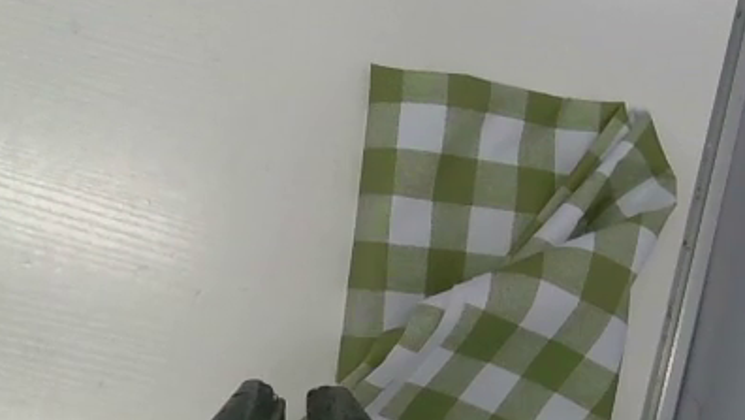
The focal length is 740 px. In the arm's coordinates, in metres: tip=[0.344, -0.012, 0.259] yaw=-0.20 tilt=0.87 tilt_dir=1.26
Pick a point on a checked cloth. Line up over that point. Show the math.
Checked cloth: pixel (512, 211)
Going straight down, the gripper lands at: (247, 344)
Error right in the image ≈ 0.144 m
Error up in the image ≈ 0.072 m
Image right, in the arm's axes = (cos(yaw), sin(yaw)) = (cos(-0.20), sin(-0.20)) = (0.980, -0.199)
Image up, in the arm's axes = (-sin(yaw), cos(yaw)) = (0.199, 0.980)
Move = error right × image right + error up × image up = 0.144 × (0.980, -0.199) + 0.072 × (0.199, 0.980) = (0.155, 0.042) m
Goal = tip + move = (0.344, -0.012) + (0.155, 0.042) = (0.499, 0.030) m
Length of the move = √(0.155² + 0.042²) = 0.161 m
Already lined up (within 0.02 m)? 0.161 ≥ 0.02, so no
